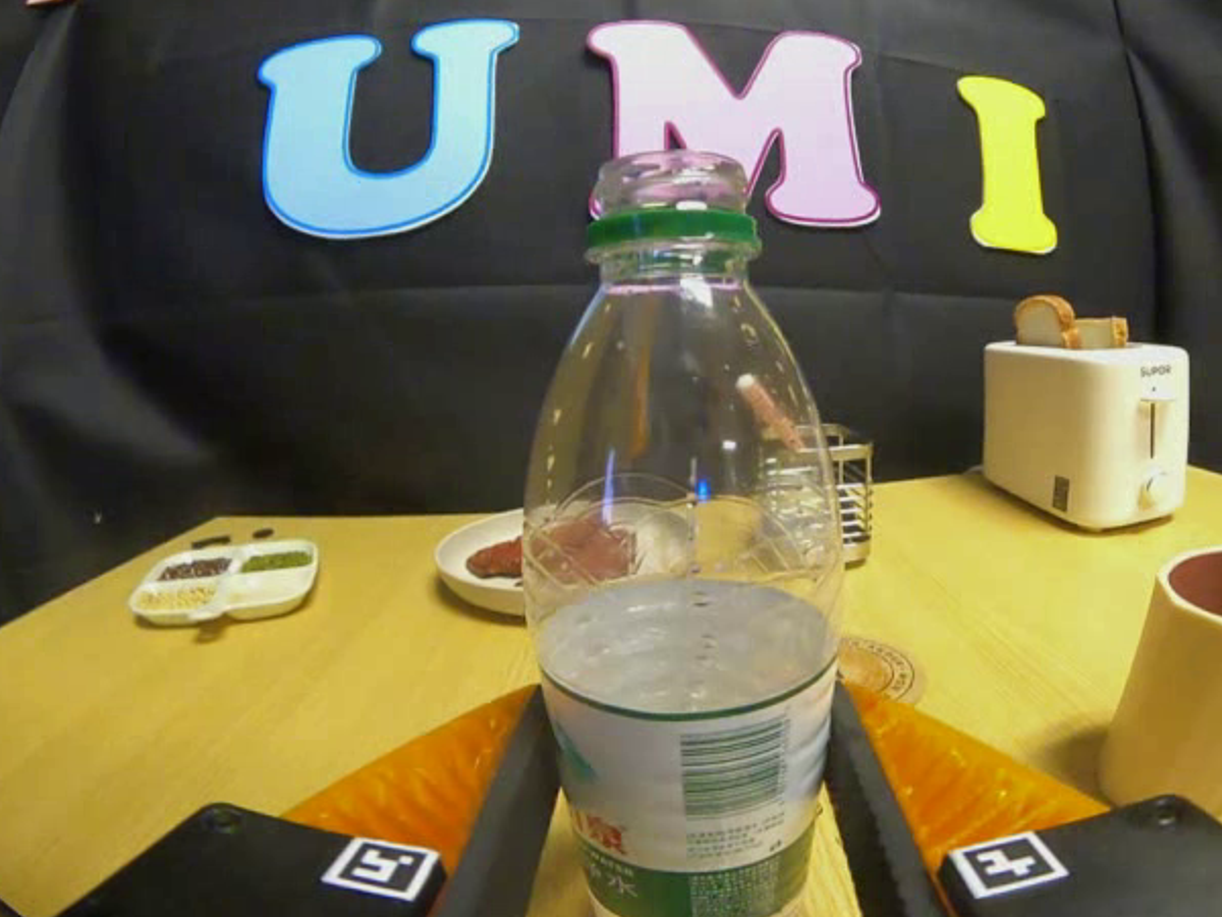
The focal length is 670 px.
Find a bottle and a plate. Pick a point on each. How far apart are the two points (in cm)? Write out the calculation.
Bottle: at (681, 518), depth ≈ 10.2 cm
Plate: at (491, 594), depth ≈ 39.5 cm
Gap across the image ≈ 17.0 cm
Depth gap = 39.5 - 10.2 = 29.3 cm
Distance = sqrt(gap across the image^2 + depth gap^2) = sqrt(17.0^2 + 29.3^2) = 33.9 cm
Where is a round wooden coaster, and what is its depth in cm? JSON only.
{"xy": [880, 665], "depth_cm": 30.4}
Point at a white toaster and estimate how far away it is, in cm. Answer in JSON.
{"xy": [1088, 410], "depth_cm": 45.8}
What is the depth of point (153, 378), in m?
0.560
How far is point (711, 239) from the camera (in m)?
0.109
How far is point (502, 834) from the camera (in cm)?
8.4
